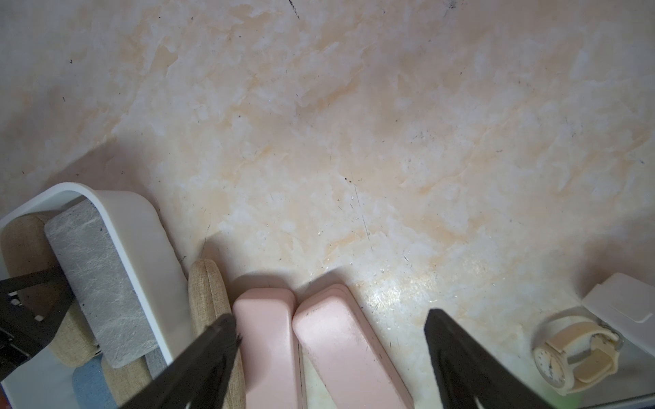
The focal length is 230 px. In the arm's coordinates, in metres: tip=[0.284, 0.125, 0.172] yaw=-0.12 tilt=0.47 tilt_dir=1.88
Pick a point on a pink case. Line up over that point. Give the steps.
Pink case: pixel (333, 330)
Where the gripper would land: (361, 244)
Offset right in the picture ≈ -0.026 m
Offset up in the picture ≈ -0.081 m
Picture right, in the arm's axes = (cos(yaw), sin(yaw)) = (cos(-0.12), sin(-0.12)) = (0.993, -0.120)
Picture up, in the arm's axes = (-sin(yaw), cos(yaw)) = (0.120, 0.993)
Move = offset right × picture right + offset up × picture up = -0.026 × (0.993, -0.120) + (-0.081) × (0.120, 0.993) = (-0.036, -0.077) m
Goal = tip + move = (0.284, 0.125) + (-0.036, -0.077) = (0.248, 0.048) m
Distance to move = √((-0.036)² + (-0.077)²) = 0.085 m
Lined up before the move (within 0.02 m)? 0.085 ≥ 0.02, so no
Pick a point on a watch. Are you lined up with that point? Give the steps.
Watch: pixel (569, 372)
Where the gripper would land: (361, 244)
Offset right in the picture ≈ 0.185 m
Offset up in the picture ≈ -0.092 m
Picture right, in the arm's axes = (cos(yaw), sin(yaw)) = (cos(-0.12), sin(-0.12)) = (0.993, -0.120)
Picture up, in the arm's axes = (-sin(yaw), cos(yaw)) = (0.120, 0.993)
Move = offset right × picture right + offset up × picture up = 0.185 × (0.993, -0.120) + (-0.092) × (0.120, 0.993) = (0.173, -0.114) m
Goal = tip + move = (0.284, 0.125) + (0.173, -0.114) = (0.457, 0.011) m
Distance to move = √(0.173² + (-0.114)²) = 0.207 m
Lined up (within 0.02 m)? 0.207 ≥ 0.02, so no
